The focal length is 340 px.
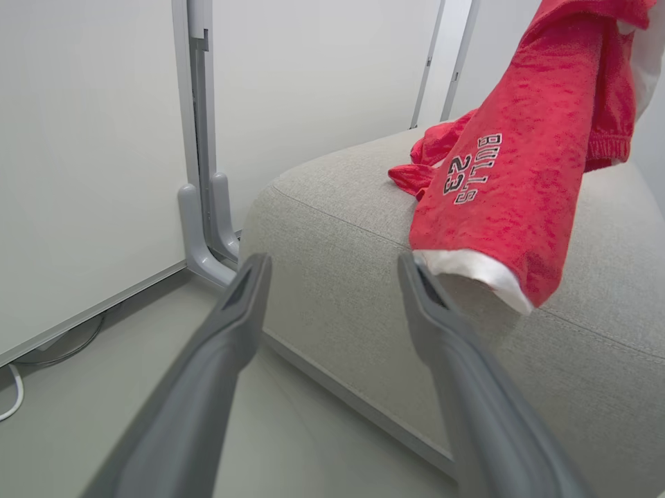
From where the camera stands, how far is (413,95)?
133.8 cm

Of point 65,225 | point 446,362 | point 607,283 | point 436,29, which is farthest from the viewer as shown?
point 436,29

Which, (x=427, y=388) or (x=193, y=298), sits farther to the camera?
(x=193, y=298)

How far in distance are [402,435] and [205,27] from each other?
69.3cm

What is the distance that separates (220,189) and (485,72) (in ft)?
3.619

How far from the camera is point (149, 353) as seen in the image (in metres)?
0.609

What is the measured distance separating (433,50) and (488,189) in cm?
132.8

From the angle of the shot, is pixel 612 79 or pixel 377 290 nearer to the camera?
pixel 612 79

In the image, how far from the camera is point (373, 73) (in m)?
1.022

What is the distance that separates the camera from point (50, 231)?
0.475 m

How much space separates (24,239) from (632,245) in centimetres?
75.5

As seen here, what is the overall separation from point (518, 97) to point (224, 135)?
56.6 centimetres

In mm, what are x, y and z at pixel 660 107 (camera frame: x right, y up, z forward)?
(1018, 440, 955)

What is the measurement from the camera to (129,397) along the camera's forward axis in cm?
53.6

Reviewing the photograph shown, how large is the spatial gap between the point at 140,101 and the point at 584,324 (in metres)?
0.627

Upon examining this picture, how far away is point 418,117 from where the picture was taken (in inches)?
57.89

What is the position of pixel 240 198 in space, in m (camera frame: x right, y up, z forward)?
(-0.214, 0.118, 0.786)

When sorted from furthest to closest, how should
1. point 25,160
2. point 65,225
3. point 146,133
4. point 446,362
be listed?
point 146,133, point 65,225, point 25,160, point 446,362

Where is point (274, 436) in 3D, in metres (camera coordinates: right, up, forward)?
(-0.086, -0.280, 0.509)

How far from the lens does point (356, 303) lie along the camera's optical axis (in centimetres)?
38.7

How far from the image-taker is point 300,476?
1.531ft

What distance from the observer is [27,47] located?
14.65 inches

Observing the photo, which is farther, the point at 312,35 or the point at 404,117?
the point at 404,117
